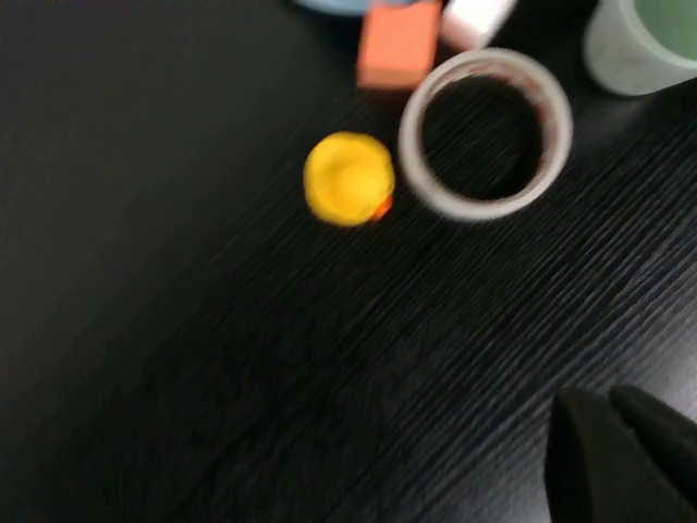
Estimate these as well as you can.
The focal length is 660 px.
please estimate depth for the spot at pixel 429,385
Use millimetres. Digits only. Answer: 385
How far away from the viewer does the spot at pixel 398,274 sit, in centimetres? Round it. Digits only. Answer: 39
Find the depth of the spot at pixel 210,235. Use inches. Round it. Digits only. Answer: 15
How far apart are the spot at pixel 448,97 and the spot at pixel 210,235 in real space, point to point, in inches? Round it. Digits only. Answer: 6
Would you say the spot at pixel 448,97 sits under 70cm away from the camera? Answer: Yes
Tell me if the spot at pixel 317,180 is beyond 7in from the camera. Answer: Yes
